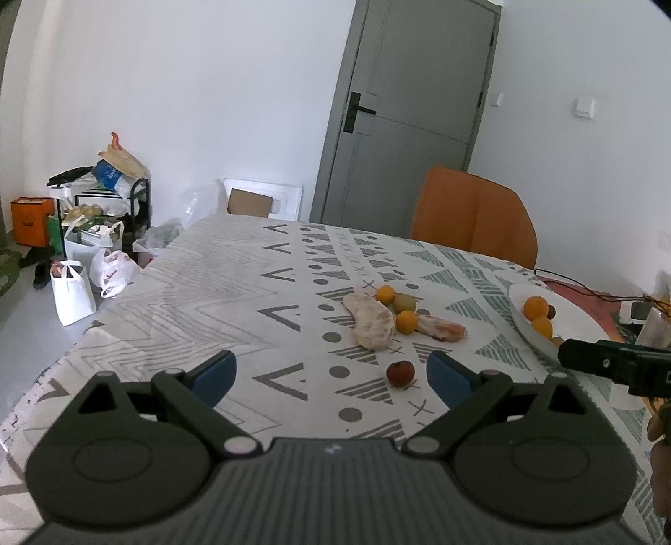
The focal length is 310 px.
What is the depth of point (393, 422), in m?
0.223
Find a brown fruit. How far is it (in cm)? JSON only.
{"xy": [401, 371], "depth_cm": 25.4}
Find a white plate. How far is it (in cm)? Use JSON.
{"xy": [571, 322], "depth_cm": 40.4}
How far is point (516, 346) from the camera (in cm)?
34.8
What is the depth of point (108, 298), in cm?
124.2
